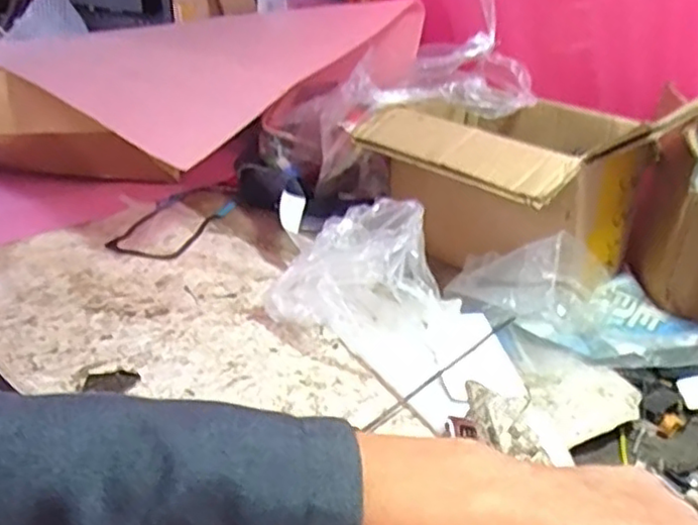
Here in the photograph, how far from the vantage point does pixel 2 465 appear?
23.4 centimetres

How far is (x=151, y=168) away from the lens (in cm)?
82.9

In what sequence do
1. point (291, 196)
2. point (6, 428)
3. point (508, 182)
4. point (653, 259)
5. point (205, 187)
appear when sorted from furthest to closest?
point (205, 187) > point (291, 196) > point (653, 259) > point (508, 182) > point (6, 428)

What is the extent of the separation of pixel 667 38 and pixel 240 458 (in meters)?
0.607

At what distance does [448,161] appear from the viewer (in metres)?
0.560

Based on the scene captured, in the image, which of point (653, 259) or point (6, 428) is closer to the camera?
point (6, 428)

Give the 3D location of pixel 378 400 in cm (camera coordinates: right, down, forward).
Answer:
(2.1, 9.7, 47.5)

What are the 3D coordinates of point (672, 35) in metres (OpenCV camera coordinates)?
(0.312, -0.218, 0.650)

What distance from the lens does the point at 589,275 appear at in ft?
1.849

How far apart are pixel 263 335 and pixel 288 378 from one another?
2.47 inches

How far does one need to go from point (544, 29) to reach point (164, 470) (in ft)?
2.069

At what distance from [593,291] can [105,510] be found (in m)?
0.432

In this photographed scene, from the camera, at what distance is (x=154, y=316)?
1.824 feet

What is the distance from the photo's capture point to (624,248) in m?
0.620

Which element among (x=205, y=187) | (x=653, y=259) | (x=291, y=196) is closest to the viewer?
(x=653, y=259)

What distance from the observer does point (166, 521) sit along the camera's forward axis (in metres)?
0.238

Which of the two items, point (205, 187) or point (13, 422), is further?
point (205, 187)

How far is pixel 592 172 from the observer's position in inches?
20.70

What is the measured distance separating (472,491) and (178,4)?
106.8 cm

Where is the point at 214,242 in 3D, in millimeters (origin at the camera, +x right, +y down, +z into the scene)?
(-140, -21, 702)

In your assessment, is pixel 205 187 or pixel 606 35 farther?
pixel 205 187

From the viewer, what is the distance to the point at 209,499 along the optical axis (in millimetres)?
240

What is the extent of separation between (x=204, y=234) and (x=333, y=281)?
10.28 inches
